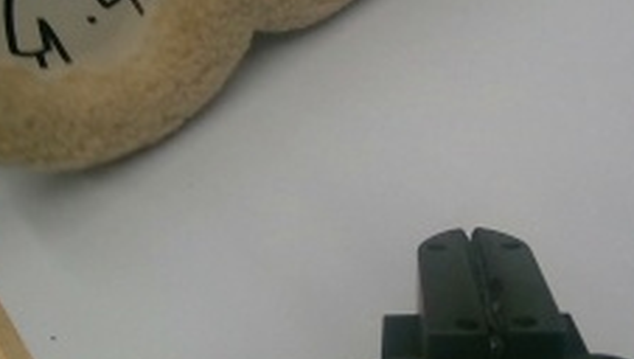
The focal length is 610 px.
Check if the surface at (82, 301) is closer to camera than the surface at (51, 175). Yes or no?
Yes

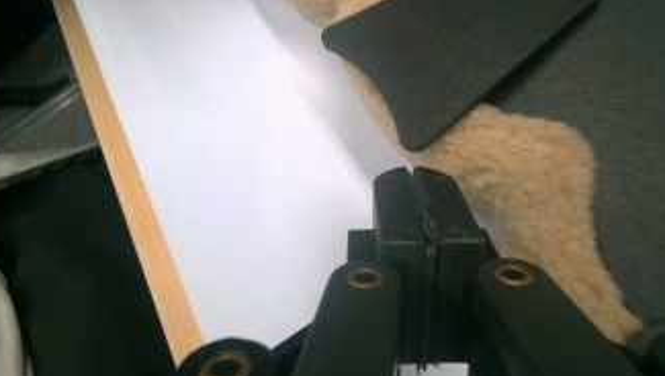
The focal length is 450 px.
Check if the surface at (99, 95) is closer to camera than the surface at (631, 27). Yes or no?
No

